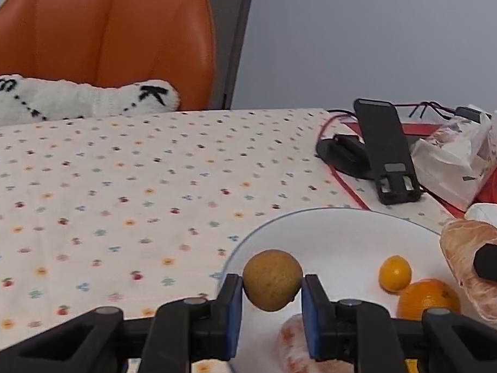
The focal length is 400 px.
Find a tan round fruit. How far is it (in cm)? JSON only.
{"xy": [270, 275], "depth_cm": 15.6}
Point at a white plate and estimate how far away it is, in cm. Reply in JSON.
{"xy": [342, 246], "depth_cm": 28.2}
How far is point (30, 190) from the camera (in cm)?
29.2
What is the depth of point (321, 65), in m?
1.313
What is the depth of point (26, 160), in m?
0.325
